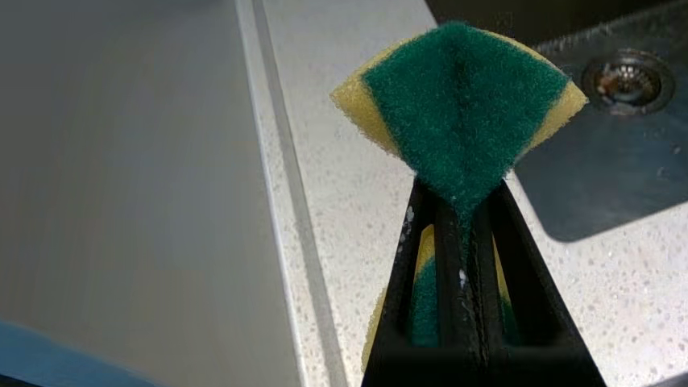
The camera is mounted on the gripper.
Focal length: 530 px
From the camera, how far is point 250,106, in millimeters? I'd say 412 millimeters.
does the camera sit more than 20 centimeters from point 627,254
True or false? True.
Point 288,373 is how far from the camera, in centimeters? I'd estimate 27.5 centimeters.
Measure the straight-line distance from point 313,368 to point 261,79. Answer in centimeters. roughly 24.5 centimeters
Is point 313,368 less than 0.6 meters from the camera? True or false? True.
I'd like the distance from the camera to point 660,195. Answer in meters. I'd say 0.508 meters.
